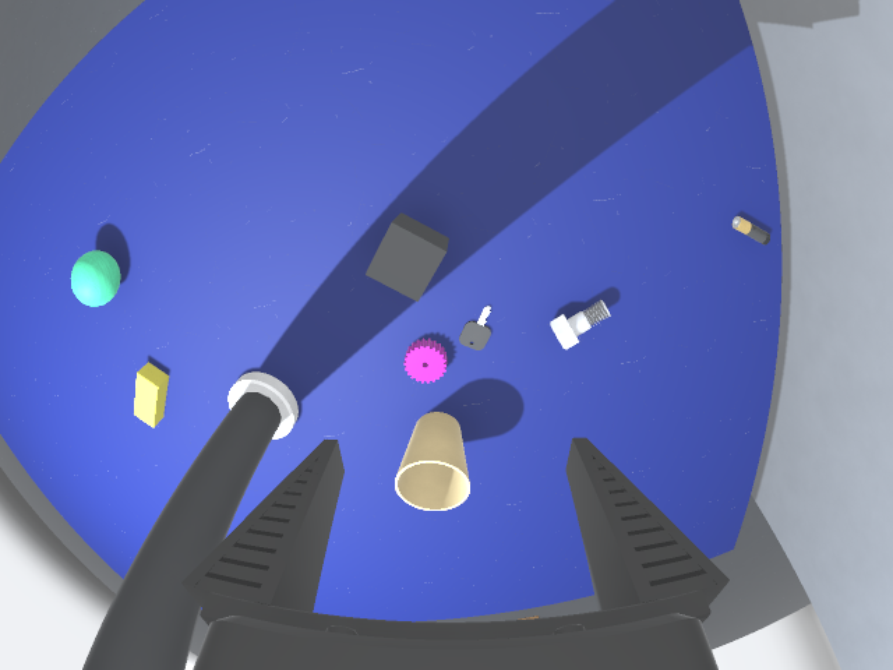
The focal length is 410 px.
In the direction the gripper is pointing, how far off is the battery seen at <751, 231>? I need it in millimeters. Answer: 270 mm
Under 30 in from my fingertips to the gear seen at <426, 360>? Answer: yes
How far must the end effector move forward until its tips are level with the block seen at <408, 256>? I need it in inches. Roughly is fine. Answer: 10 in
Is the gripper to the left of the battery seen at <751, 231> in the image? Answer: yes
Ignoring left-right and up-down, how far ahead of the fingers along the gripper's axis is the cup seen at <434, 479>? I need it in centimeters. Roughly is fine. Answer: 25 cm
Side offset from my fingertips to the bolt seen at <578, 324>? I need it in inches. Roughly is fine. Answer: 5 in to the right
